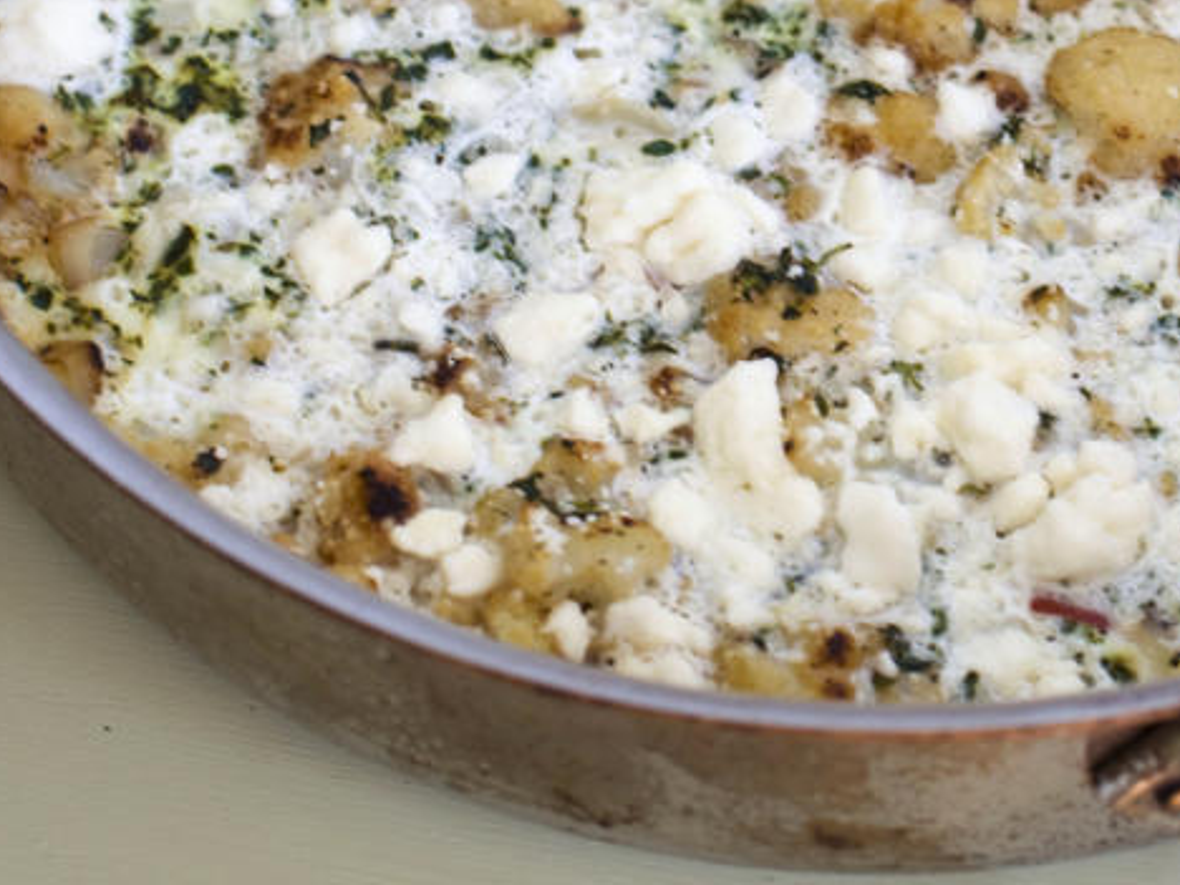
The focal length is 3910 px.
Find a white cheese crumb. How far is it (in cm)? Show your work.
Location: (674, 220)
Edges: (583, 210), (775, 230)
Size in pixels = √((775 − 583)² + (230 − 210)²) = 193 px
Actual size ≈ 2.4 cm
Distance from the camera = focal length × actual size ÷ size in pixels = 3910 × 2.4 ÷ 193 = 48.6 cm
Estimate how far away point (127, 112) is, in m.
0.509
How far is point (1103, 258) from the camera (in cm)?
50.2
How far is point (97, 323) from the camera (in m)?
0.492
